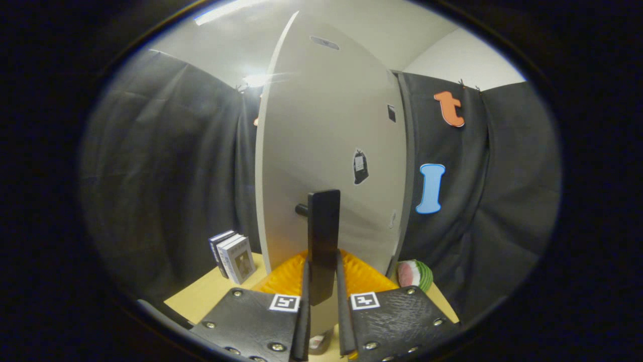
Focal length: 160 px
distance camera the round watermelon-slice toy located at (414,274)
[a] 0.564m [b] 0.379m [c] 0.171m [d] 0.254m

a

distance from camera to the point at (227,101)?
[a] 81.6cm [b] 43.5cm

a

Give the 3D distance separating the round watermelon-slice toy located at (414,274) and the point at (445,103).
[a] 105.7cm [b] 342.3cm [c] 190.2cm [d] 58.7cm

a

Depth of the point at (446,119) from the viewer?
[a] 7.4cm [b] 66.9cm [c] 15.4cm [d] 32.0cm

b

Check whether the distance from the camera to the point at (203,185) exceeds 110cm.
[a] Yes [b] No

b

